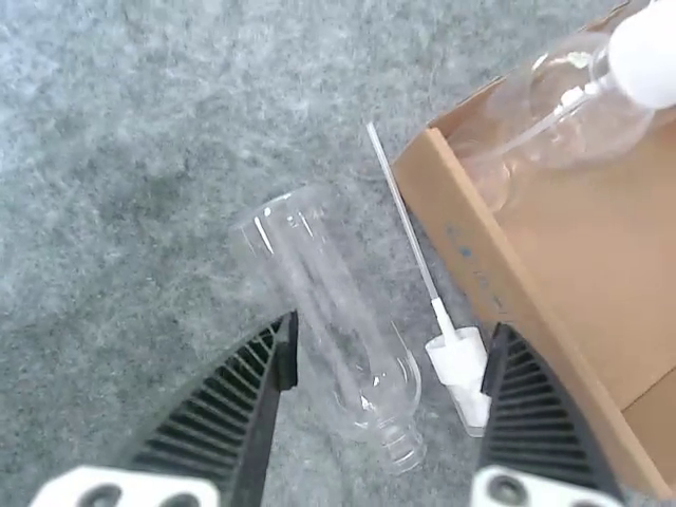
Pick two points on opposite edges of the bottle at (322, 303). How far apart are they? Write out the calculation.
Real size ≈ 14.3 cm
Edge pixels: (271, 200), (405, 470)
Size in pixels = √((405 - 271)² + (470 - 200)²) = 301 px
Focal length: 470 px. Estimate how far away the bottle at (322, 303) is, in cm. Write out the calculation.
Distance = focal length × real size / size in pixels = 470 × 14.3 / 301 = 22.3 cm
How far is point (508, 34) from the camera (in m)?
0.274
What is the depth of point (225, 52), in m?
0.250
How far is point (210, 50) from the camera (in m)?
0.248
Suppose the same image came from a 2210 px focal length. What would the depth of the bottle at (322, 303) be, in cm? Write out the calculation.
Distance = focal length × real size / size in pixels = 2210 × 14.3 / 301 = 105.0 cm
